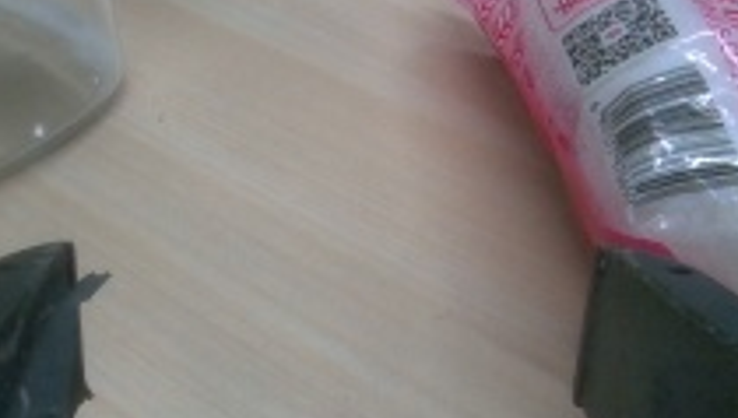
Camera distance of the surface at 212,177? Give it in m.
About 0.201 metres from the camera.
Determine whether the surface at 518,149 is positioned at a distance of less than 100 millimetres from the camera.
no
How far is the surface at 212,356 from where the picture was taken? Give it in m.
Depth: 0.166 metres.
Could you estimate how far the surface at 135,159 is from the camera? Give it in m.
It's roughly 0.203 metres from the lens.
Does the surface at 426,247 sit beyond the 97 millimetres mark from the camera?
yes
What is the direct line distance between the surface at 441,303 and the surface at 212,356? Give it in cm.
My estimate is 5.4 centimetres.
